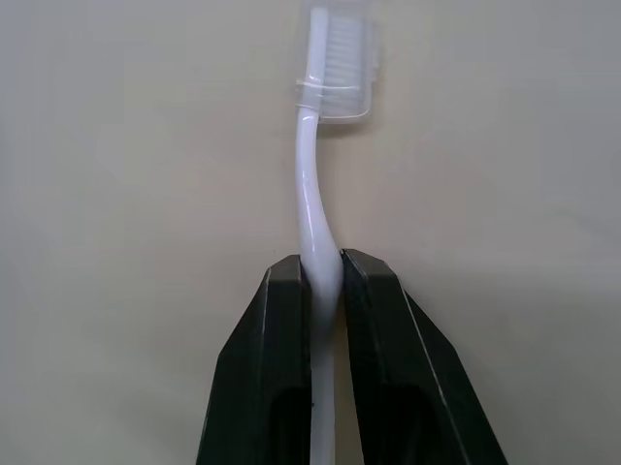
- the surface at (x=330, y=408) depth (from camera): 8.7 cm
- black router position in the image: not in the image
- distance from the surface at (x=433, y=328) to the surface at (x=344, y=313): 2.5 cm
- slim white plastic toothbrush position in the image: (x=312, y=200)
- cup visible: false
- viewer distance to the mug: not found
